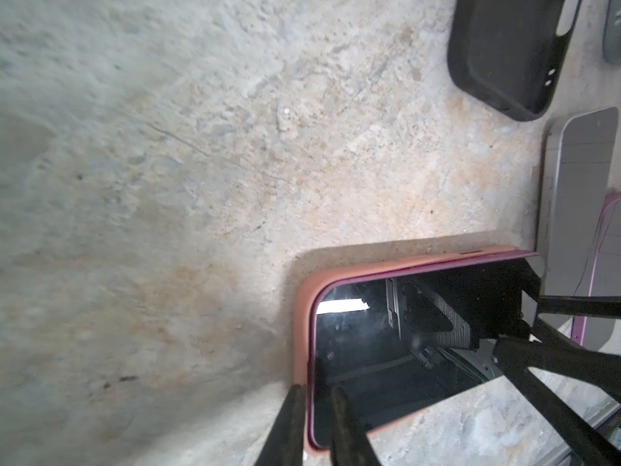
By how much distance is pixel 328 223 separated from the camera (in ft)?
0.341

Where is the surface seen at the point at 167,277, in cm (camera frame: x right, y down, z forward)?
(-4.5, 1.3, 8.2)

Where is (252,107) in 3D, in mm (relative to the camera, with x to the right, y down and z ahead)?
(-19, -37, 86)

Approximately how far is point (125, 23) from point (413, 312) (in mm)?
133

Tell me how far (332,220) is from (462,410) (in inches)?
6.44

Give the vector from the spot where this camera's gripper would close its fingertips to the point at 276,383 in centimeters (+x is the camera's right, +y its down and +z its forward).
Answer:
(-1.6, 0.1, 1.3)

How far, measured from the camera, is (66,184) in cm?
7.0

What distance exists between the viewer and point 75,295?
0.073m

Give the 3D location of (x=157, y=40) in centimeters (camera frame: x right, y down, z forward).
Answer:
(-4.1, -4.8, 7.4)

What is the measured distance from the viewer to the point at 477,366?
138 millimetres

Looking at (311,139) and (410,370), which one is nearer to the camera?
(311,139)

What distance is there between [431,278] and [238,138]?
9.7 cm

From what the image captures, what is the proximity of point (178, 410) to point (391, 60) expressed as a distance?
5.72 inches

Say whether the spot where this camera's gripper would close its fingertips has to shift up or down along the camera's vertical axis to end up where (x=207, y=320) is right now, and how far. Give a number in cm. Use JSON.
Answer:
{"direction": "up", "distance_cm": 2.8}

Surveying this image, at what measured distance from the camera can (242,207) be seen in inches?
3.51

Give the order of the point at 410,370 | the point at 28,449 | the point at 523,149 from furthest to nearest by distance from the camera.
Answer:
the point at 523,149 > the point at 410,370 > the point at 28,449

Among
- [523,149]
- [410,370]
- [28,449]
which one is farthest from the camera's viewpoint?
[523,149]

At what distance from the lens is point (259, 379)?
0.100 m

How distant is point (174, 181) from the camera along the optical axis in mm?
80

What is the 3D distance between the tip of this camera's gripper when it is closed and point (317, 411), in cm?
0.9

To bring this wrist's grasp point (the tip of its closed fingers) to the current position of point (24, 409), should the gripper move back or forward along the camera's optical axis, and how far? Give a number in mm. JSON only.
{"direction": "back", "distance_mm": 19}

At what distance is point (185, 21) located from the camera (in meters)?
0.076

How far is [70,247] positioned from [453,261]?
0.142 metres

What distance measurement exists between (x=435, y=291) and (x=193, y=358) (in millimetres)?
104

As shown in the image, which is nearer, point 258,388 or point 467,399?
point 258,388

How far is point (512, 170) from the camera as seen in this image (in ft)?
0.494

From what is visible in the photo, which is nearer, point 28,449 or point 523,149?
point 28,449
